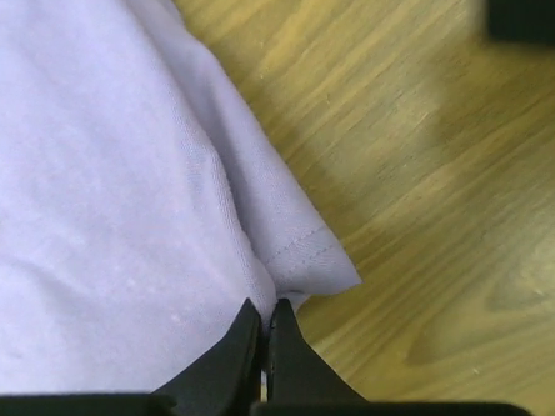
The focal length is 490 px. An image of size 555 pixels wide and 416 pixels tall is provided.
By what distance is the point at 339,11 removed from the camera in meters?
0.18

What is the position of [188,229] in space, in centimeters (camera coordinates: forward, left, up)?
(18.3, 3.3, -0.8)

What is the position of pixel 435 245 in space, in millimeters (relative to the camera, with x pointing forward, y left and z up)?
(177, -58, -14)

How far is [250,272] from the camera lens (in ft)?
0.52

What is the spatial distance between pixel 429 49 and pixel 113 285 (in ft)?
0.48

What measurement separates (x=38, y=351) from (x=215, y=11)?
6.09 inches

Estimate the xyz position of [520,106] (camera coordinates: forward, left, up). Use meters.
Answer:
(0.169, -0.084, 0.035)

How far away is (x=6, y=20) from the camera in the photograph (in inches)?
7.70

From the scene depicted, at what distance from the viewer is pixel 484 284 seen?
17.3cm

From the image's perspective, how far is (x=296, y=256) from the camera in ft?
0.54

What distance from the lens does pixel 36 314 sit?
0.20 m

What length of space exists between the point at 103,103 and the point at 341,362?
5.29 inches

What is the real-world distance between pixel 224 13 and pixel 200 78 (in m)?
0.03

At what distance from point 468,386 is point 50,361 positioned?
167mm

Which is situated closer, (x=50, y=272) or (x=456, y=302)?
(x=456, y=302)

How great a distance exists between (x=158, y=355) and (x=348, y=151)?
10.8cm

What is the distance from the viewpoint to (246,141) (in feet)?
0.56

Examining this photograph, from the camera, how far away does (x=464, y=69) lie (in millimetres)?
173

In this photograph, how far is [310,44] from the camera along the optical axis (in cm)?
18.6

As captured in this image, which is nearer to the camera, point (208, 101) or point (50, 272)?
point (208, 101)
